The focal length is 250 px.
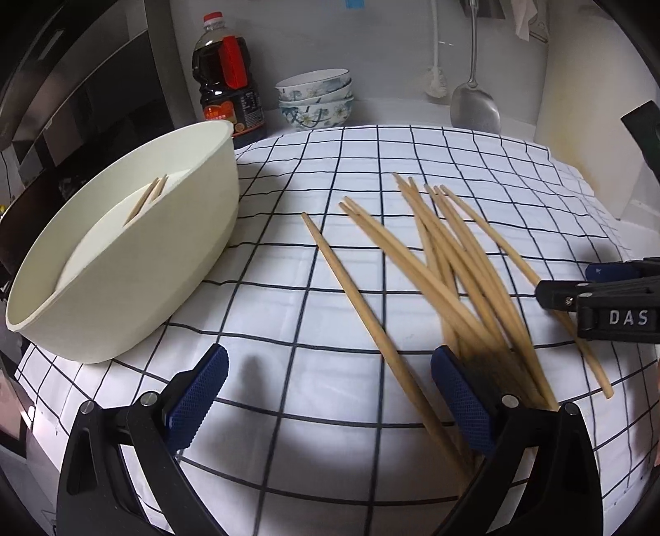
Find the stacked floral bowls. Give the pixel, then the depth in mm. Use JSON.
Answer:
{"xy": [316, 103], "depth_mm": 291}

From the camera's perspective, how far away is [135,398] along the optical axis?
0.106 metres

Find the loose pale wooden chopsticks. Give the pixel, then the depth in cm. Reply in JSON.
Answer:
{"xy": [454, 264], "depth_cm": 15.2}

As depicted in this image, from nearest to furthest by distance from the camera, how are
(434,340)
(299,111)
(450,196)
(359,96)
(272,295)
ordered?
(434,340)
(272,295)
(450,196)
(299,111)
(359,96)

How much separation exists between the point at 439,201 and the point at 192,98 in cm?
50.6

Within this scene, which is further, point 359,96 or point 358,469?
point 359,96

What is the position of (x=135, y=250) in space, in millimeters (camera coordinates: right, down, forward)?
(-94, -12, 95)

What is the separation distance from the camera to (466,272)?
147 mm

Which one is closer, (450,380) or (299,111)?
(450,380)

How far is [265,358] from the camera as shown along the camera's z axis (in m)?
0.127

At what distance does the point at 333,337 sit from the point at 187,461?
0.105m

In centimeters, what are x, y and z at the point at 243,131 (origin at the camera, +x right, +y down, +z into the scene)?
(-13.9, -23.0, 33.8)

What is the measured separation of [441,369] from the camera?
0.317ft

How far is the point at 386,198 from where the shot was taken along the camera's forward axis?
21.4 cm

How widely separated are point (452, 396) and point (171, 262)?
15.2cm

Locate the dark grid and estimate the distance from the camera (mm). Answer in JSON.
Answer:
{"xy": [289, 256], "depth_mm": 177}

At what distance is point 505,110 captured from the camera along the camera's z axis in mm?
332

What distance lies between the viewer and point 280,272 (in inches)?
6.58

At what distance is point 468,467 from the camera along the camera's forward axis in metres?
0.077

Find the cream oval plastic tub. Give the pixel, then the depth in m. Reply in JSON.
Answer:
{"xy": [173, 264], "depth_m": 0.124}

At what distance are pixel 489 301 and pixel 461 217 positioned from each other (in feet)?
0.290
